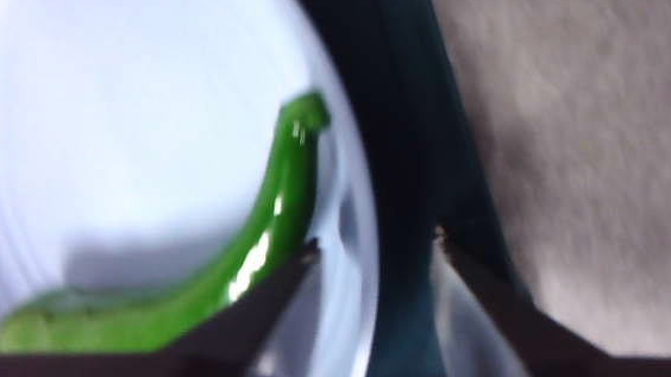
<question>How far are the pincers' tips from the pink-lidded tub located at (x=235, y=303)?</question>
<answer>Not in view</answer>
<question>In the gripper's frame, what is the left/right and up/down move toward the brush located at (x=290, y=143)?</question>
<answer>Brush not visible</answer>
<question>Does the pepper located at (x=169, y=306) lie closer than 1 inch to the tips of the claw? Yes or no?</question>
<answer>No</answer>
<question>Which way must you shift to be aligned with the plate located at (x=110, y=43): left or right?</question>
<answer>Left</answer>
